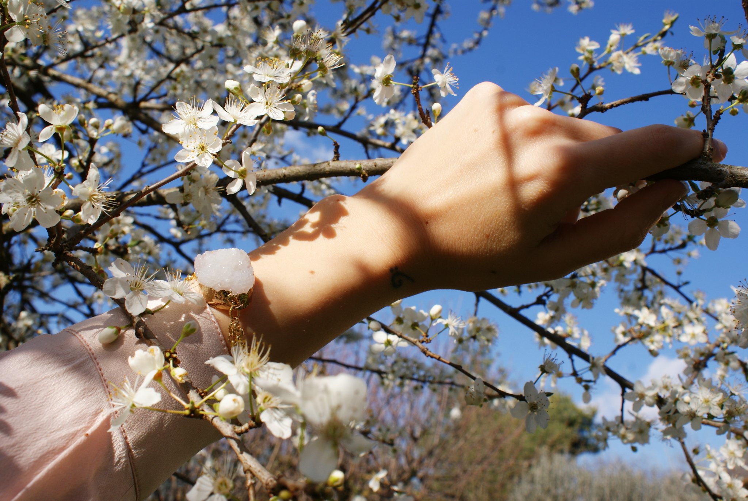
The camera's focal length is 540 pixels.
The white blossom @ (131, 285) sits 26.3 cm from the camera.
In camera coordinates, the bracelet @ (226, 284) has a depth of 26.1 cm.
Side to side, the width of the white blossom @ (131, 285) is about 2.4 cm.
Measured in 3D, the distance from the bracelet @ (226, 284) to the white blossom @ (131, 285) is 4.7 cm.
